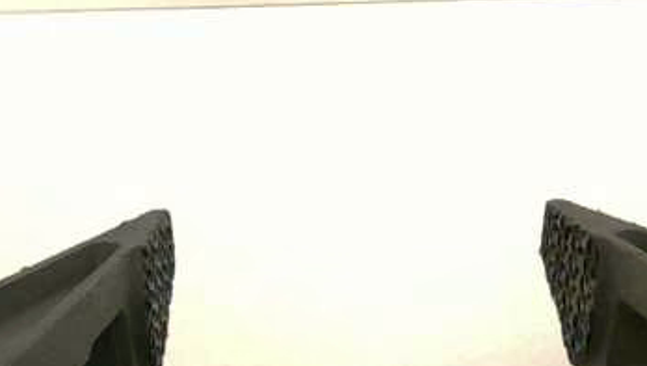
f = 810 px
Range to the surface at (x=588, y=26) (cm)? It's roughly 79.0 cm from the lens.
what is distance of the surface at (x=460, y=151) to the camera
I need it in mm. It's 693 mm away.
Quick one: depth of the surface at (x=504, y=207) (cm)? Its depth is about 66.6 cm.
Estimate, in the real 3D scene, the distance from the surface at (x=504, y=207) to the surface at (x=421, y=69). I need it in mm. Straight line: 158 mm.
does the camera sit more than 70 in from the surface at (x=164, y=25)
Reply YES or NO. NO
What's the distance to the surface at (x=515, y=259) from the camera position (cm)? Close to 63.8 cm.
